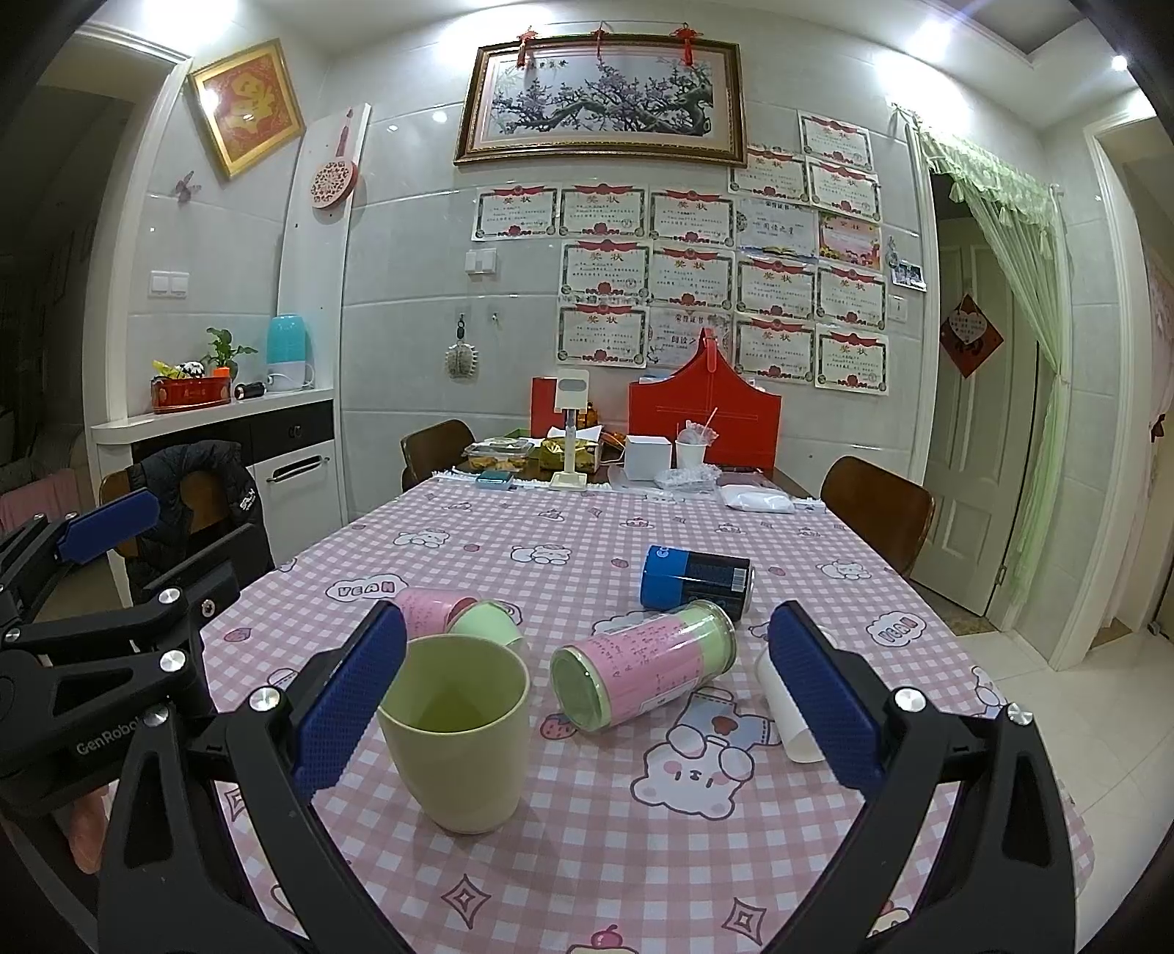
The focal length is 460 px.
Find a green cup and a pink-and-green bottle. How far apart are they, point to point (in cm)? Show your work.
Green cup: at (470, 613), depth ≈ 33.9 cm
Pink-and-green bottle: at (646, 672), depth ≈ 28.9 cm
Offset in the image plane ≈ 13.5 cm
Depth offset = 33.9 − 28.9 = 5.0 cm
Total distance = √(offset in the image plane² + depth offset²) = √(13.5² + 5.0²) = 14.4 cm
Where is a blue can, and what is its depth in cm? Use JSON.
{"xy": [694, 577], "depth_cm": 43.9}
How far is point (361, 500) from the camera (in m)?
1.62
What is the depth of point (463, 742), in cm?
16.5
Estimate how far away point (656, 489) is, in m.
0.93
